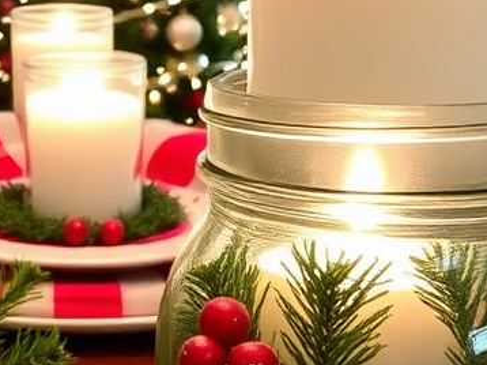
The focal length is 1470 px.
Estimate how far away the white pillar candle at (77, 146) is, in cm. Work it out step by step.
Edges: (90, 51), (90, 220)
Physical span ≈ 10.5 cm
Span in the image = 220 - 51 = 169 px
Distance = focal length * physical span / span in the image = 1470 * 10.5 / 169 = 91.3 cm
